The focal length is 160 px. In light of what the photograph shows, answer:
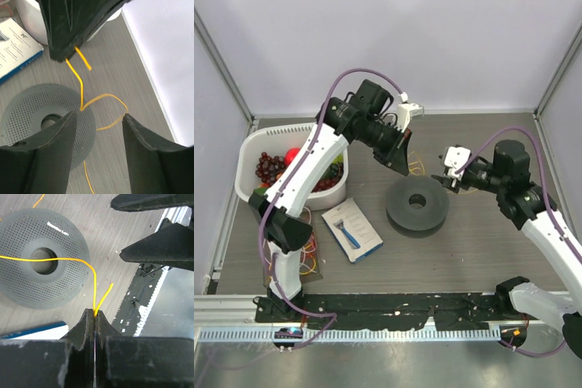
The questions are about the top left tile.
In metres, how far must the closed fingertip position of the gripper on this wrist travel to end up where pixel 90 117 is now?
0.241

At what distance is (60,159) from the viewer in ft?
0.311

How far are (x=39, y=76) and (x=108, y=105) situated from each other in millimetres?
222

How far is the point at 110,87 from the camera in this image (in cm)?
53.3

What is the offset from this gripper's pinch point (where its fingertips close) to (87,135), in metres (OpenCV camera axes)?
(-0.025, 0.072, 0.220)

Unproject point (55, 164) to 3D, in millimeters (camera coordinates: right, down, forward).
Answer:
(-22, 36, 86)

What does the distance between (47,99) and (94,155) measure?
0.656ft

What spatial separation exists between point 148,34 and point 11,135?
0.611 meters

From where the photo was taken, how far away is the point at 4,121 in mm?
304

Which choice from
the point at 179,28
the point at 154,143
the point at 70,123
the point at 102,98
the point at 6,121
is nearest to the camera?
the point at 154,143

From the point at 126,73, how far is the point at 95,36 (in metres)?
0.177

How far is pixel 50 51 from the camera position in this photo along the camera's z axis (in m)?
0.152

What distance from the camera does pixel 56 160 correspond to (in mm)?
87

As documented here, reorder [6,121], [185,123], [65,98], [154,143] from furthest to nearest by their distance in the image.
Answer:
[185,123]
[65,98]
[6,121]
[154,143]

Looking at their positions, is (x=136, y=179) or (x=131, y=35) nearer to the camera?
(x=136, y=179)

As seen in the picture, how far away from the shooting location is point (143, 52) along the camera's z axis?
2.232 ft

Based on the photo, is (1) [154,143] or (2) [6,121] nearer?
(1) [154,143]

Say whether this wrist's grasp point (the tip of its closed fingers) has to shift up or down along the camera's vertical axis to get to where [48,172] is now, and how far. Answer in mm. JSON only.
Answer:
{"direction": "down", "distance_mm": 17}

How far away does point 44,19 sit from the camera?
136 millimetres

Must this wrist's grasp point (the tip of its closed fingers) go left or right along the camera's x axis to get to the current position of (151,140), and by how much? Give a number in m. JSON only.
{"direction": "right", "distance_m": 0.026}

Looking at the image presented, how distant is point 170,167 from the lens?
0.170ft

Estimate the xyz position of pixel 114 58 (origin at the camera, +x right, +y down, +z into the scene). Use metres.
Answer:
(0.064, -0.144, 0.587)

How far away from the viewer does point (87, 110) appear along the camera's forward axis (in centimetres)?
39.1

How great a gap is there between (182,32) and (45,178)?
61.7 centimetres

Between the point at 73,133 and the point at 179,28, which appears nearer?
the point at 73,133

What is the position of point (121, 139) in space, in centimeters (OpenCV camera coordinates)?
(7.7, 13.2, 48.5)

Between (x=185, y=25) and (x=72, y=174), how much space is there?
576mm
